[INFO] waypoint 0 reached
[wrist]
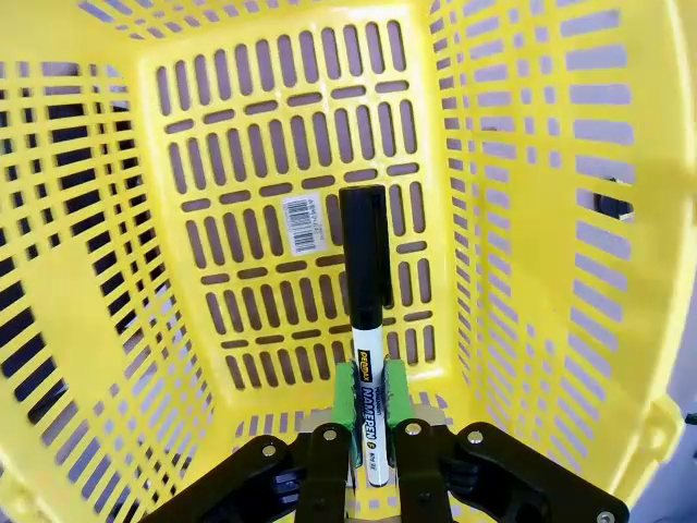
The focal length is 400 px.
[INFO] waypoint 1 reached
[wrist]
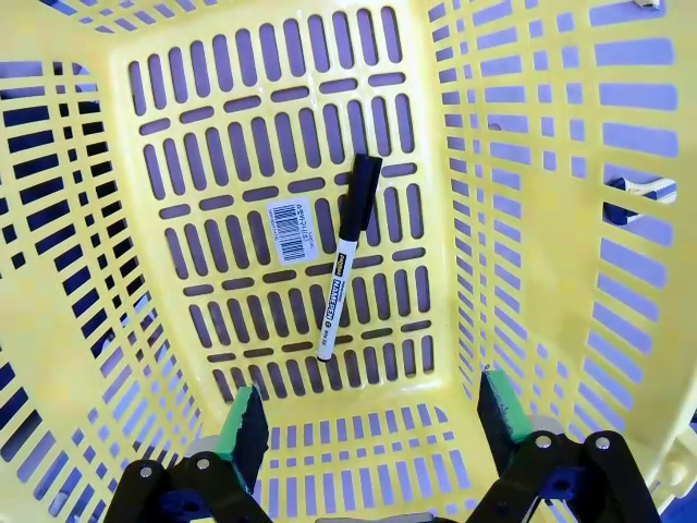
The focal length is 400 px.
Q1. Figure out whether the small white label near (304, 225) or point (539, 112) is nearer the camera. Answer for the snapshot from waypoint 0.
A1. point (539, 112)

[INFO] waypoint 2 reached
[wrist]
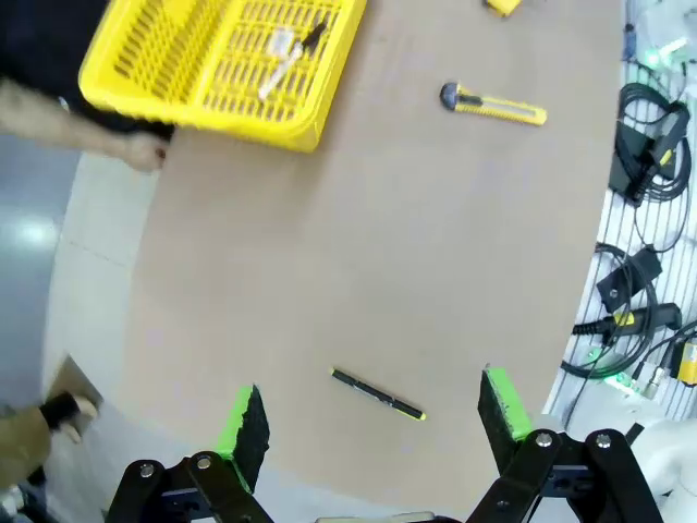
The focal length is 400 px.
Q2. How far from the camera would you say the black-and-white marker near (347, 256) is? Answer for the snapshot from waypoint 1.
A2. 23.2 centimeters

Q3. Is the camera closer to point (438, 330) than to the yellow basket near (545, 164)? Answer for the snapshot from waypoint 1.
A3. nope

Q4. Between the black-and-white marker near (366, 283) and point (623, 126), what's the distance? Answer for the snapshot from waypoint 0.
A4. 9.8 centimeters

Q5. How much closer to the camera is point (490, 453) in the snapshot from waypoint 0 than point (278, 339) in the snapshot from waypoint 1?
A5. 17.3 centimeters

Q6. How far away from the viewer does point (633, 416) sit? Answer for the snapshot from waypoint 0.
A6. 10.6 centimeters

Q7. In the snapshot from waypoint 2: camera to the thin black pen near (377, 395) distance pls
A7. 47.3 centimeters

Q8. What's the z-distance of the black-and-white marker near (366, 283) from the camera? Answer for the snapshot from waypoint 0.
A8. 13.0 centimeters

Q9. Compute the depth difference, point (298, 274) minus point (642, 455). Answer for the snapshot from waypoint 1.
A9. 15.1 centimeters

